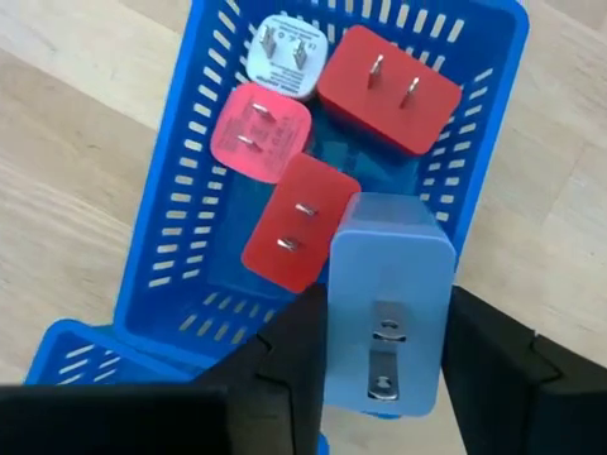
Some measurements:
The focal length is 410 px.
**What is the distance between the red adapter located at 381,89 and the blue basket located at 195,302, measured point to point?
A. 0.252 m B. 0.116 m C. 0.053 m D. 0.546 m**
B.

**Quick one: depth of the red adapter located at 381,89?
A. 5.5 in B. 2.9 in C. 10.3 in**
A.

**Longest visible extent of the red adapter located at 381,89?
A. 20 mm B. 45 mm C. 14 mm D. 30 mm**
B.

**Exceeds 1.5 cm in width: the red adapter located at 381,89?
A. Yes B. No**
A.

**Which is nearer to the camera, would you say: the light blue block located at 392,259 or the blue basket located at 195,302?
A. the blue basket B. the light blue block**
B.

